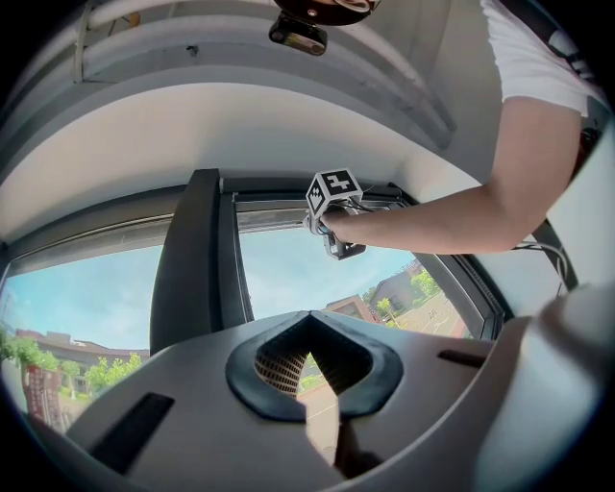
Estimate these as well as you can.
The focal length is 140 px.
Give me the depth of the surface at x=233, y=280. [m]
roughly 0.213 m
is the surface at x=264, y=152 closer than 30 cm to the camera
no
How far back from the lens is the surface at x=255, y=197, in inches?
roughly 14.1 in
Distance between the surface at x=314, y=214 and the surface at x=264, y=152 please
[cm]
roughly 30.4 cm
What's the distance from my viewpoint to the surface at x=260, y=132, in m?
roughly 0.351 m
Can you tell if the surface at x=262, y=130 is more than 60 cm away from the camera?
no
